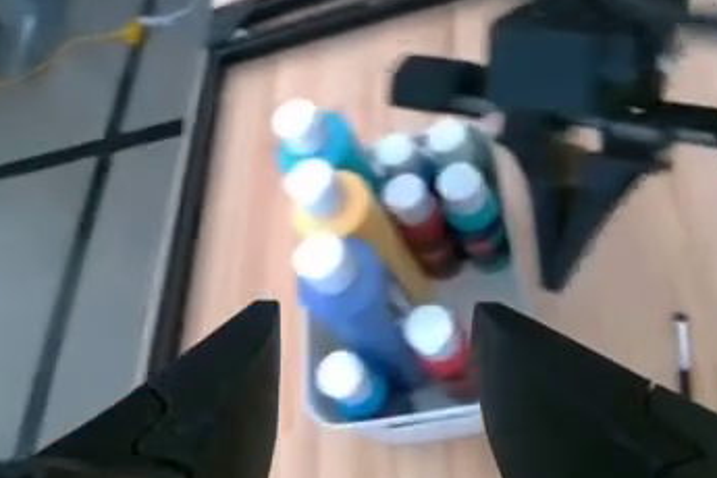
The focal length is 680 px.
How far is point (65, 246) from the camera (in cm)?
200.3
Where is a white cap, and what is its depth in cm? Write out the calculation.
Location: (321, 258)
Endpoints: (303, 241), (348, 286)
Apparent size = sqrt((348 - 303)**2 + (286 - 241)**2) = 64 px
Actual size ~ 3.5 cm
Depth = focal length * actual size / apparent size = 680 * 3.5 / 64 = 37.2 cm
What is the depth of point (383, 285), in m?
0.374
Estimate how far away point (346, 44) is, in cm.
66.7
